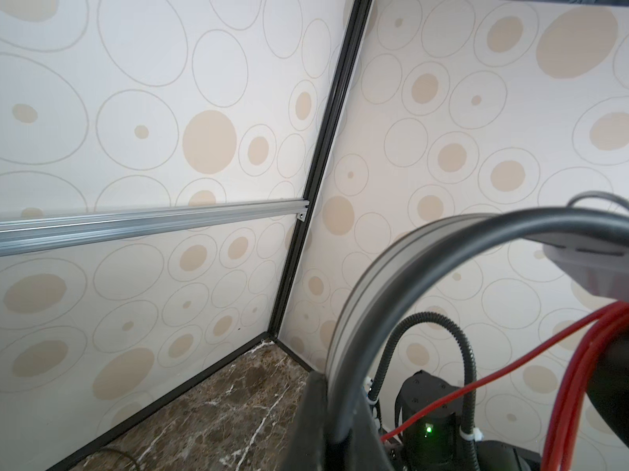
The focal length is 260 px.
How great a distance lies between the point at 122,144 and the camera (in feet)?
1.261

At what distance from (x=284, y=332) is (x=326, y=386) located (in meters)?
0.898

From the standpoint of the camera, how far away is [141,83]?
37.0 centimetres

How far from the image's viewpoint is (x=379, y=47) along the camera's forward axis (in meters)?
0.617

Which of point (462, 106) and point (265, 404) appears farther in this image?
point (265, 404)

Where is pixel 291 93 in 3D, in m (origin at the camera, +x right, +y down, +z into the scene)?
(-0.048, -0.287, 0.574)

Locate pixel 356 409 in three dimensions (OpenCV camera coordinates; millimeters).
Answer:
(11, 41, 66)

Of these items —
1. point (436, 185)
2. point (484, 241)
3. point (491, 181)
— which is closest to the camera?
point (484, 241)

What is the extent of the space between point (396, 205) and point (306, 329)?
1.570ft

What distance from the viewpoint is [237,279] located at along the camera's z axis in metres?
0.697

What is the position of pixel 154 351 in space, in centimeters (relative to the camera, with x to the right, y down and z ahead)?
(-33.8, 23.2, 58.7)

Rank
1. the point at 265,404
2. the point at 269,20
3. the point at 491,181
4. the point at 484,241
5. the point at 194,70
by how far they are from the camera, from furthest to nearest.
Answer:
the point at 265,404, the point at 491,181, the point at 269,20, the point at 194,70, the point at 484,241

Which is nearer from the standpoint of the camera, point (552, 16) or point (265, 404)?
point (552, 16)

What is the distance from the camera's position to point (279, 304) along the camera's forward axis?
0.883 metres

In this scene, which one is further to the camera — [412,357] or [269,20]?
[412,357]

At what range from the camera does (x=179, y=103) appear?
0.416m

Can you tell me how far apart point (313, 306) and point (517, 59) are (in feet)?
2.425

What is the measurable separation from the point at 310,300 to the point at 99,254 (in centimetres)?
54.6

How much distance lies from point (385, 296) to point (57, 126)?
1.416ft

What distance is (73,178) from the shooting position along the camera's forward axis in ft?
1.178

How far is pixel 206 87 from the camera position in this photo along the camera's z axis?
436 mm

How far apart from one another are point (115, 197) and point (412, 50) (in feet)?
2.073

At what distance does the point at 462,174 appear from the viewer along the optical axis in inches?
21.61
